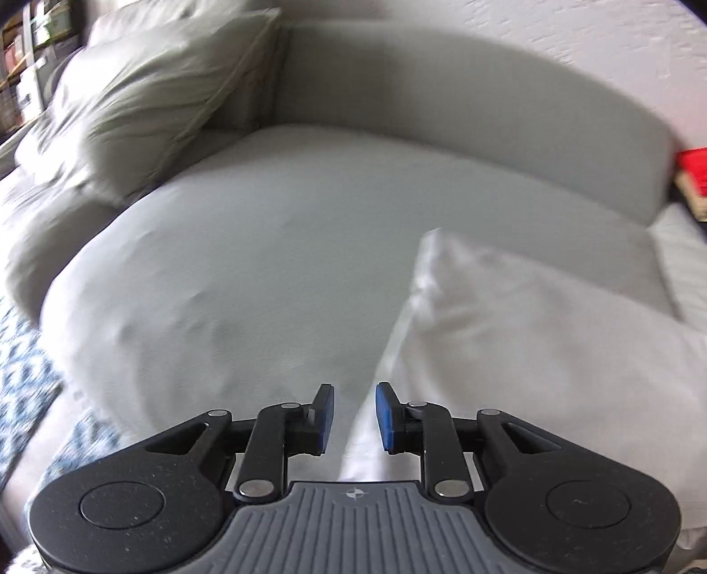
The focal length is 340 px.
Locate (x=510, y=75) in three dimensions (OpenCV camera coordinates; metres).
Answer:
(0.289, -0.404, 0.483)

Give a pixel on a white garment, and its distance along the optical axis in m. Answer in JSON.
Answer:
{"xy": [534, 336], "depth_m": 0.246}

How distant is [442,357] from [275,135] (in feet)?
1.72

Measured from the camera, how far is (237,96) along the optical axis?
58.7 cm

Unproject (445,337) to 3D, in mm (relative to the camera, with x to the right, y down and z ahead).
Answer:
(68, 37, 238)

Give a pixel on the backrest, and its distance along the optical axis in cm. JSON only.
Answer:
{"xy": [489, 107], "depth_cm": 51.9}

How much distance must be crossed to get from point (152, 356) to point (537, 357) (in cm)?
29.9

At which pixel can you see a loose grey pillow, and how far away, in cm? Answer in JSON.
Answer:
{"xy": [152, 94], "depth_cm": 42.6}

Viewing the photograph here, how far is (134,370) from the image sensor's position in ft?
0.68

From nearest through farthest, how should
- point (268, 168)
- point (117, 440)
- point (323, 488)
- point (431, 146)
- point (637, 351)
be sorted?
point (323, 488) < point (117, 440) < point (637, 351) < point (268, 168) < point (431, 146)

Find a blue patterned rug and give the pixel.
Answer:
[22, 377]

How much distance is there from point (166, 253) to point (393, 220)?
0.816 feet

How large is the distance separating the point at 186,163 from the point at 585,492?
0.61 metres

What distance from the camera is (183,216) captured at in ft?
1.18

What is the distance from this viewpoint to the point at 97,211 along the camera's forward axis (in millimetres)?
410

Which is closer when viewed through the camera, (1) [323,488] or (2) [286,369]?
(1) [323,488]

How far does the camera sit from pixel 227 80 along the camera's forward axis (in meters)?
0.48

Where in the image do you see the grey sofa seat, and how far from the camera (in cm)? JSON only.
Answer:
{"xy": [264, 247], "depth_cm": 31.9}

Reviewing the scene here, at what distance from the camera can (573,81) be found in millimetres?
439

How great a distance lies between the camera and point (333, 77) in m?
0.59

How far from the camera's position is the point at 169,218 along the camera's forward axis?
1.174 feet

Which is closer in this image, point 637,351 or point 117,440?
point 117,440
